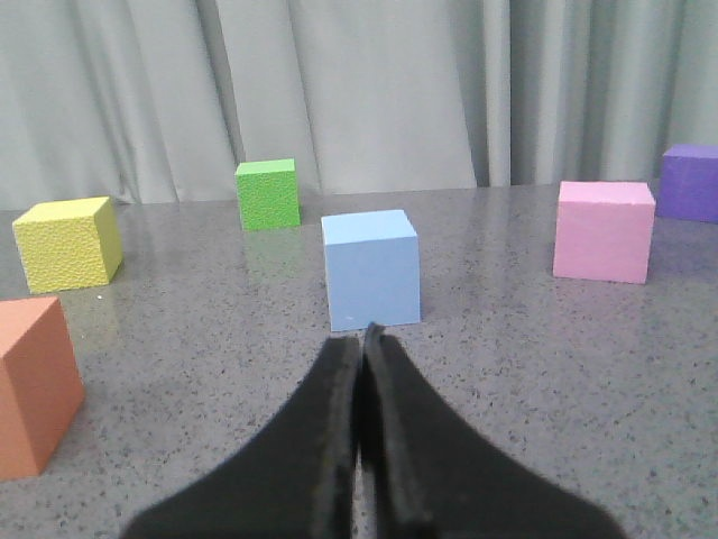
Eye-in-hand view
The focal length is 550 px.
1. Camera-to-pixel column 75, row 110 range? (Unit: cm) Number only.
67.5
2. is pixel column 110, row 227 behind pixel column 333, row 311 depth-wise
Yep
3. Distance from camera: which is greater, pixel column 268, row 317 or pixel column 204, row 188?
pixel column 204, row 188
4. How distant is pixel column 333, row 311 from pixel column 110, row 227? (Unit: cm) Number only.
24.6
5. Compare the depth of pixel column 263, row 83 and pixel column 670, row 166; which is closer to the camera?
pixel column 670, row 166
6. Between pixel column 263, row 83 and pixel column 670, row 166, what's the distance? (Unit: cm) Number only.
43.9
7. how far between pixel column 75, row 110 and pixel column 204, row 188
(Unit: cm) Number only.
17.6
